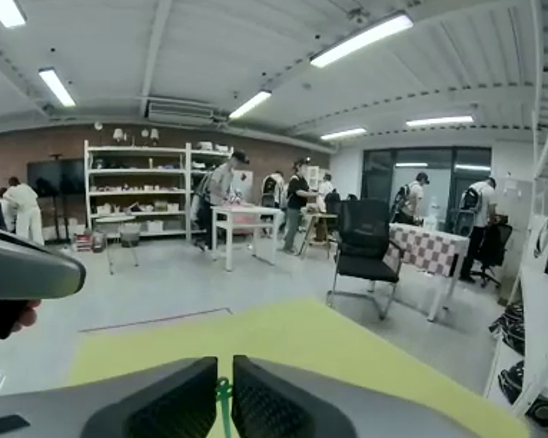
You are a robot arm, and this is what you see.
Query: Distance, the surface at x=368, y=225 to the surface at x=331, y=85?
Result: 2.76 m
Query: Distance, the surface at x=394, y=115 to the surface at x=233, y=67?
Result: 3.25 m
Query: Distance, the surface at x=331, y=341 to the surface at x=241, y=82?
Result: 3.98 m
